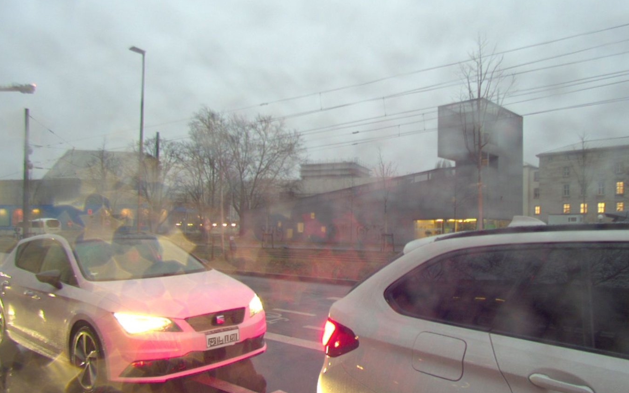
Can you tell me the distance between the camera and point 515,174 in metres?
46.5

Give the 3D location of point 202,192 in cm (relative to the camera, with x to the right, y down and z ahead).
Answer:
(-1577, -51, 6744)

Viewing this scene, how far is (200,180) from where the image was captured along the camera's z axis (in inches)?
2856

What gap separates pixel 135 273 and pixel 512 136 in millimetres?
46545

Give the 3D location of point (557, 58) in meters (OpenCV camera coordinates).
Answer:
(1.01, -0.56, 1.90)

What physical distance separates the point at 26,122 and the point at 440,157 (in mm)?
34399

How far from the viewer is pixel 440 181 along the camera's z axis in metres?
44.5

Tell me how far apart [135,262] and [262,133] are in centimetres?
7572

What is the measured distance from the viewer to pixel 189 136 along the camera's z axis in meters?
66.8

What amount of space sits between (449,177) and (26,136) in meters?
34.8

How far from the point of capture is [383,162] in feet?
84.4

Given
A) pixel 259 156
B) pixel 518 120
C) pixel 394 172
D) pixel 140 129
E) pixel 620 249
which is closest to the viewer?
pixel 620 249

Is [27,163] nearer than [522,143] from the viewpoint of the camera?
Yes

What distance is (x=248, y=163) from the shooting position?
245 feet

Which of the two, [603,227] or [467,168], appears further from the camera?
[467,168]

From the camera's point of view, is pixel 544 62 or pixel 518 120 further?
pixel 518 120

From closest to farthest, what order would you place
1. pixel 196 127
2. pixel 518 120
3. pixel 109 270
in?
pixel 109 270, pixel 518 120, pixel 196 127

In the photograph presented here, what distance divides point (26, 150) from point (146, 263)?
34762 millimetres

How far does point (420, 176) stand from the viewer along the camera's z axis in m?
46.2

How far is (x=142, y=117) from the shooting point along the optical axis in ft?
66.4

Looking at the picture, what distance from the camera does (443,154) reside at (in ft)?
146

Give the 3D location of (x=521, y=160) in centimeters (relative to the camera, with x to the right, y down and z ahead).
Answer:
(2196, -371, 4783)

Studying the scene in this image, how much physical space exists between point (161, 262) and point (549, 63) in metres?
5.67
